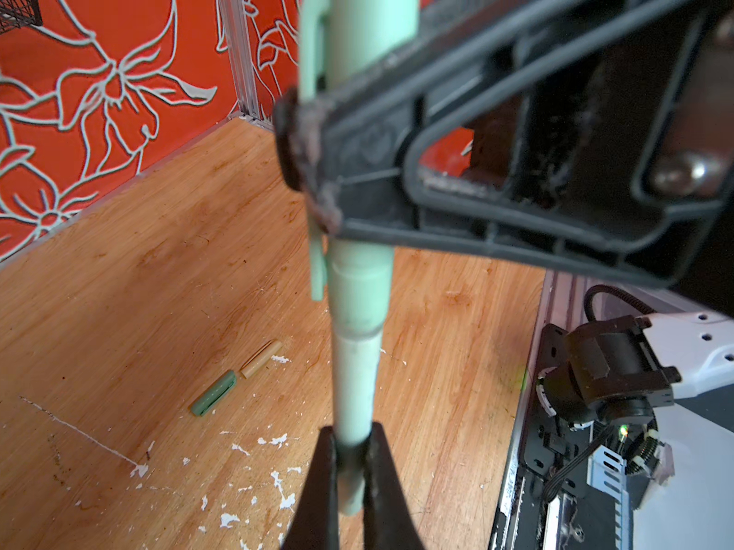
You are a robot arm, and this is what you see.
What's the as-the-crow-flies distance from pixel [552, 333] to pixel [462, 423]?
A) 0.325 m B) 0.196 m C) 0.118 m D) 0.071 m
B
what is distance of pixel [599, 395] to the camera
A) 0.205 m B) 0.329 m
B
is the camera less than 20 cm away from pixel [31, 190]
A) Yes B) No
B
